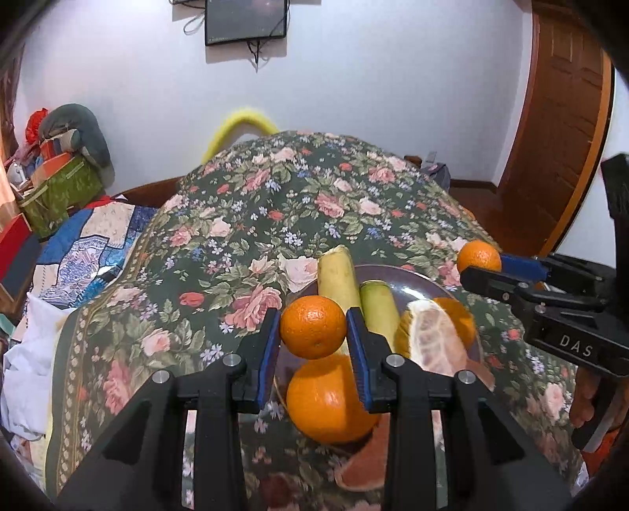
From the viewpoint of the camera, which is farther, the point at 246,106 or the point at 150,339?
the point at 246,106

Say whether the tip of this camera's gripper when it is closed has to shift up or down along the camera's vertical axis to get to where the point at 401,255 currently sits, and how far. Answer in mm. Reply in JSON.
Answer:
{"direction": "up", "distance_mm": 32}

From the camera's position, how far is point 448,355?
0.464ft

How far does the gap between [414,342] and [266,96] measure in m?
1.303

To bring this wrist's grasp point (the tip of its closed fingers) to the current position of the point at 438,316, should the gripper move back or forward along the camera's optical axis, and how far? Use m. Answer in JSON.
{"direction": "forward", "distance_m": 0.023}

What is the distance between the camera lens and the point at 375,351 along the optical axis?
0.273ft

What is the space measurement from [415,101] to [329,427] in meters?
1.625

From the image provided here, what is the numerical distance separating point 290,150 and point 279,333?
423mm

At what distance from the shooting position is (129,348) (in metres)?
0.165

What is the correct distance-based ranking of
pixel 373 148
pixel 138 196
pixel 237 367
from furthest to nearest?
pixel 138 196, pixel 373 148, pixel 237 367

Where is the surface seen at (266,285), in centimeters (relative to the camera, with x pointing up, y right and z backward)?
(-3.4, -5.2, -25.5)

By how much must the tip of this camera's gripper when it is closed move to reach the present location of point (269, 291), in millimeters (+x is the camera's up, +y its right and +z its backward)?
(-4, -46, -115)

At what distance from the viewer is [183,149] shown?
1.131 meters

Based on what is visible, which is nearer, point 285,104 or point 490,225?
point 285,104

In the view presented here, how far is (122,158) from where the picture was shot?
102.4 cm

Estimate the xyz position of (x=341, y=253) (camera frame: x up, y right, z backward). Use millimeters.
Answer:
(0, 25, -229)

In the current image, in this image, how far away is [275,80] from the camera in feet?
3.285

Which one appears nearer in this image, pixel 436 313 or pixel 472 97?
pixel 436 313

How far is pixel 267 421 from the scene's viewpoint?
14.9 centimetres

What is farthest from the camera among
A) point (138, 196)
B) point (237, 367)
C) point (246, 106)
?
point (246, 106)

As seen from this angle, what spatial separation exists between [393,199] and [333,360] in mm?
336

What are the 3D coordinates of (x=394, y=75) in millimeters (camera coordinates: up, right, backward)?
(1027, 459, -1063)

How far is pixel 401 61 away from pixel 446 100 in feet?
1.413

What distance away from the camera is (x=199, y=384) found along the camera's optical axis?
64mm

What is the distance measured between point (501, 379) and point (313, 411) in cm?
19.8

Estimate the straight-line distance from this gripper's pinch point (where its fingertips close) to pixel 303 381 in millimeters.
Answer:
43

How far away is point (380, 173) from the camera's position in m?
0.467
